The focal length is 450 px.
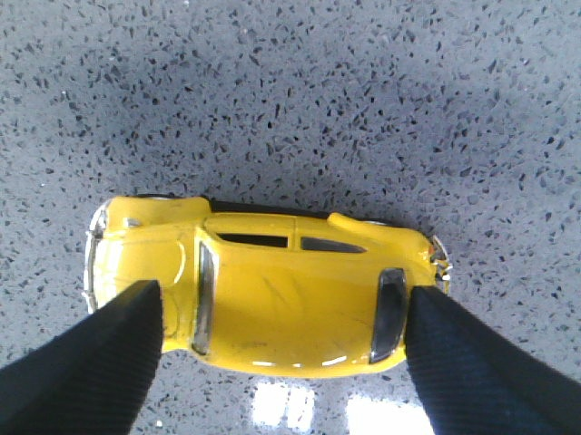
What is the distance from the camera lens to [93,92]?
150mm

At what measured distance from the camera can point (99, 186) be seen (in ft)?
0.505

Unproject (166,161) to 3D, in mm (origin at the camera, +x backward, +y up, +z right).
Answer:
(-151, 15, -41)

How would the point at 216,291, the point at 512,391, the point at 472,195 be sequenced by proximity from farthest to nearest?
the point at 472,195
the point at 216,291
the point at 512,391

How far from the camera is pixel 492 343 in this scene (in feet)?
0.277

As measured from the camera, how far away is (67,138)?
0.501 ft

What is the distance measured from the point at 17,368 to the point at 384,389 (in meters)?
0.119

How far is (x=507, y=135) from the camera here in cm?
14.2

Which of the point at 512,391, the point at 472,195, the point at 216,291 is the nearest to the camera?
the point at 512,391

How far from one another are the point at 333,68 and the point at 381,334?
83mm

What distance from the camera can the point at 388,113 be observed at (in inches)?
5.66

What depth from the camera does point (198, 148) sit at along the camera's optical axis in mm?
149

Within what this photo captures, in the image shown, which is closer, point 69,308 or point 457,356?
point 457,356

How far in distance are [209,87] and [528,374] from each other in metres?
0.118

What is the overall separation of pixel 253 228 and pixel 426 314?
4.8 cm

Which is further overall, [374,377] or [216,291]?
[374,377]

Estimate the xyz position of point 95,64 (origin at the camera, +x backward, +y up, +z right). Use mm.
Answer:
(-149, 47, -63)

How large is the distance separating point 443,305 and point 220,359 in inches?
2.30

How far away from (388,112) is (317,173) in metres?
0.030

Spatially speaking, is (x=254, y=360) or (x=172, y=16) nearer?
(x=254, y=360)

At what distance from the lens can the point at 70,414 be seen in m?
0.071

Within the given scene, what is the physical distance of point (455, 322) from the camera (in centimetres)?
9.2

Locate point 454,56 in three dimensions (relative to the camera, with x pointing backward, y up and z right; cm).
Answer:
(-14.0, 4.7, 5.2)
